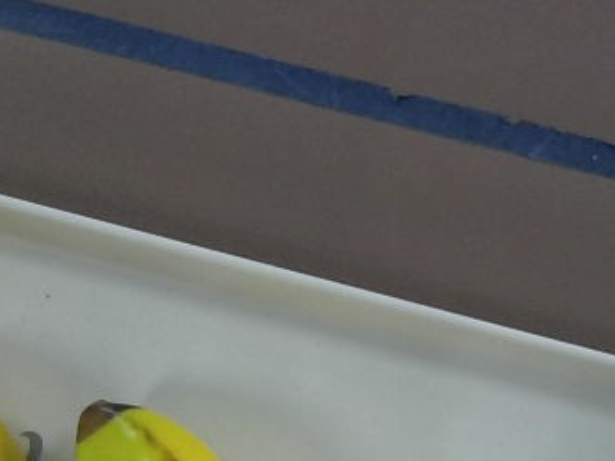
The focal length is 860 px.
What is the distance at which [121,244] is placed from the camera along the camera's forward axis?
22.8 cm

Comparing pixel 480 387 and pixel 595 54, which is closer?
pixel 480 387

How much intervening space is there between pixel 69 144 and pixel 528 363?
0.444 feet

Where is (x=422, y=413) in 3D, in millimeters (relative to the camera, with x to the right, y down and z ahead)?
(29, 47, 217)

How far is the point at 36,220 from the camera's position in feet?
0.76

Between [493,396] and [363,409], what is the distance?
34 mm

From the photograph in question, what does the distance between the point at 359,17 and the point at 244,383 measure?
10.5 cm

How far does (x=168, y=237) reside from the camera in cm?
23.4

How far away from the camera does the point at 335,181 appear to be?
0.769 feet

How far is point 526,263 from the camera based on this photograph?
226mm

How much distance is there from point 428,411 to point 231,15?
0.397 feet

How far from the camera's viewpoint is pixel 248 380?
22.3cm

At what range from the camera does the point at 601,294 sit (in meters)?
0.22

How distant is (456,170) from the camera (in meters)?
0.23

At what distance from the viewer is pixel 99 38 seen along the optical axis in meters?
0.25

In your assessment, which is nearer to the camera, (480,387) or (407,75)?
(480,387)

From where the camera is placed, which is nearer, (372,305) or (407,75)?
(372,305)

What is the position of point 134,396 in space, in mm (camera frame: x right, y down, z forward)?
(-44, 43, 224)

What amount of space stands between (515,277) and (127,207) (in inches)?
4.13

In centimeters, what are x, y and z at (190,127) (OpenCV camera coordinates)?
(-3.1, -2.8, 24.0)
